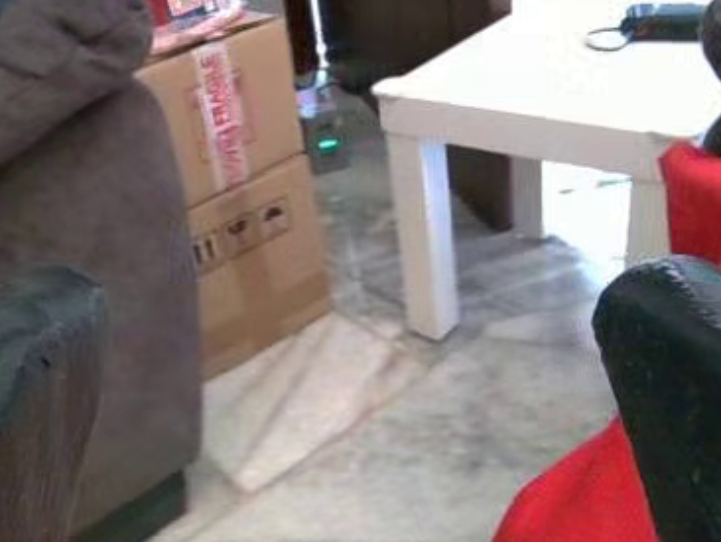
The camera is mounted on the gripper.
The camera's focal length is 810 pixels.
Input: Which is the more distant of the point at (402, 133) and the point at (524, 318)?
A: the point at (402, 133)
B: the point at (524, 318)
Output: B
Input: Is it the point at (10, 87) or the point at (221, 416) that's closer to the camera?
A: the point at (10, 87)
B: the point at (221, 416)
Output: A
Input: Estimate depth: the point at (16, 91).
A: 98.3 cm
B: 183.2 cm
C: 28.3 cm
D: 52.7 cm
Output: D
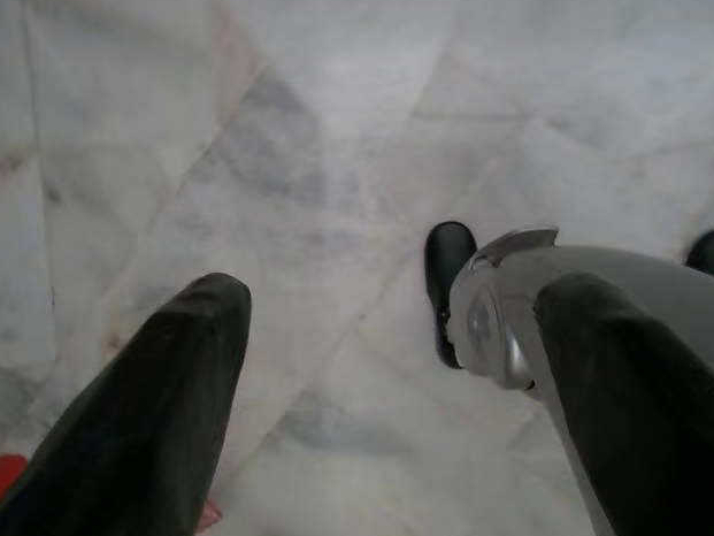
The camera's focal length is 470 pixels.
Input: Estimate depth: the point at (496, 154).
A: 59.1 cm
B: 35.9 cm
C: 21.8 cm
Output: A
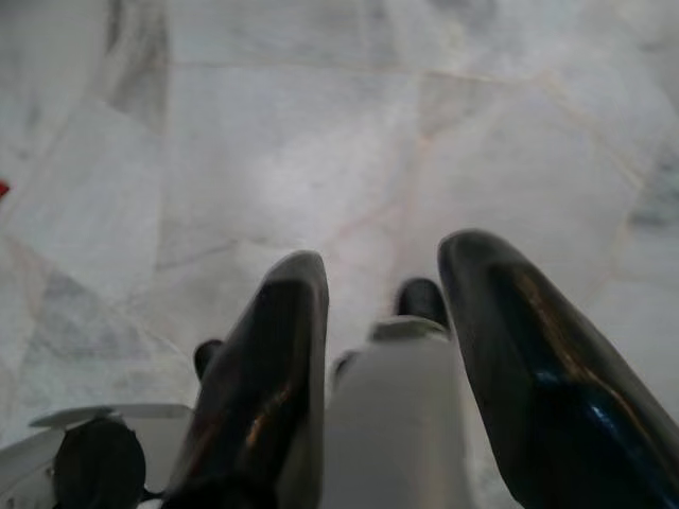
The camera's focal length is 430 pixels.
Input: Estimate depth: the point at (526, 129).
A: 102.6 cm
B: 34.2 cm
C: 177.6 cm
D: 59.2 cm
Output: D
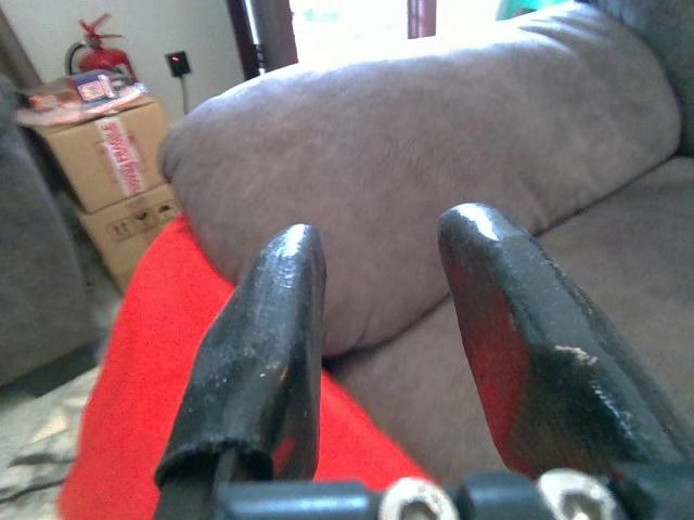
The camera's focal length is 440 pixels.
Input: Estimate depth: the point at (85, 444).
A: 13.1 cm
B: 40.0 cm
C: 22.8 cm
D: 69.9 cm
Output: B
